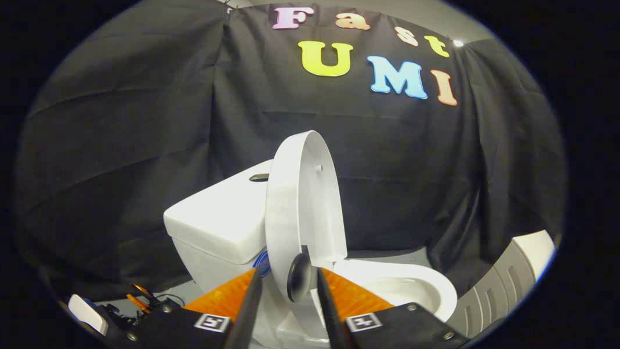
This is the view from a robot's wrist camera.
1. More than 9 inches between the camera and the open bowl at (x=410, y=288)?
Yes
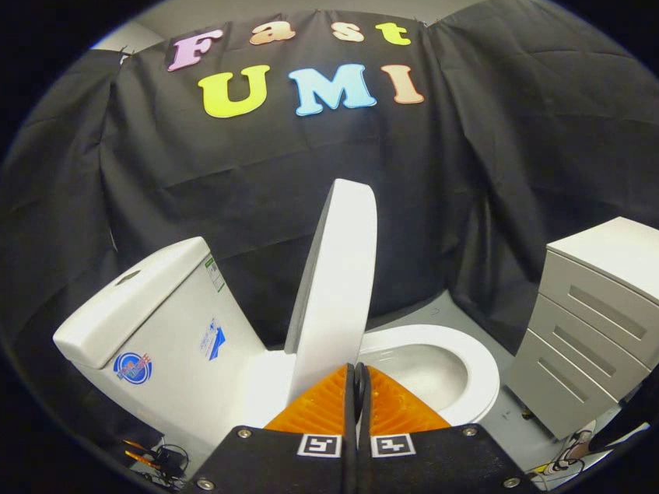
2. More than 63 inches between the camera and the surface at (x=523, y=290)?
No
